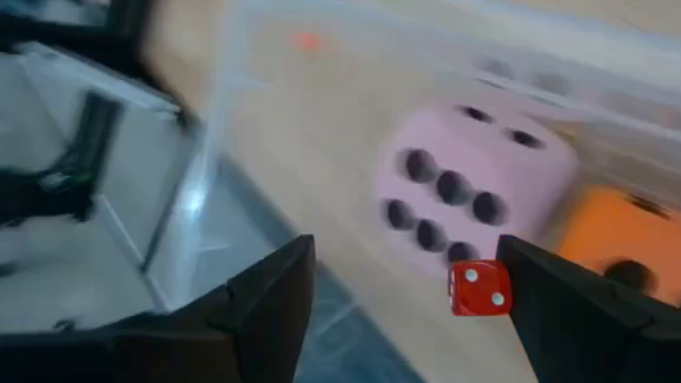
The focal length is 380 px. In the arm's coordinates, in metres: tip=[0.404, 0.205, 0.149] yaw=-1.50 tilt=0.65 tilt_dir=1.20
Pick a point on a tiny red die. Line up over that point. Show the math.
Tiny red die: pixel (478, 289)
Spot straight below the gripper: (486, 218)
Error right in the picture ≈ 0.021 m (as if seen from straight overhead; perspective puts the point's pixel left of the landing spot)
Error up in the picture ≈ -0.005 m
Picture right, in the arm's axes = (cos(yaw), sin(yaw)) = (cos(-1.50), sin(-1.50)) = (0.071, -0.997)
Picture up, in the arm's axes = (-sin(yaw), cos(yaw)) = (0.997, 0.071)
Move = error right · picture right + error up · picture up = 0.021 · (0.071, -0.997) + (-0.005) · (0.997, 0.071) = (-0.003, -0.021) m
New position = tip + move = (0.404, 0.205) + (-0.003, -0.021) = (0.401, 0.184) m
Distance to move = √((-0.003)² + (-0.021)²) = 0.021 m
Lined up before moving (within 0.02 m)? 0.021 ≥ 0.02, so no
